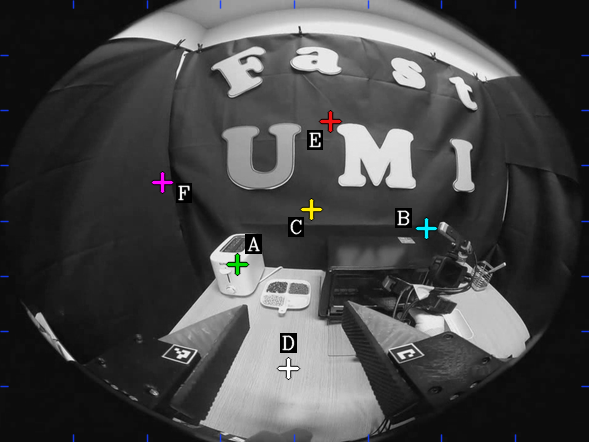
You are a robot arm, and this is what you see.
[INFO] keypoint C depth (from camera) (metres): 0.746
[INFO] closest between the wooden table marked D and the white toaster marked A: wooden table
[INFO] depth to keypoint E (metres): 0.667
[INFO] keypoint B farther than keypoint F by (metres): 0.103
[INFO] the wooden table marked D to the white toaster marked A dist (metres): 0.338
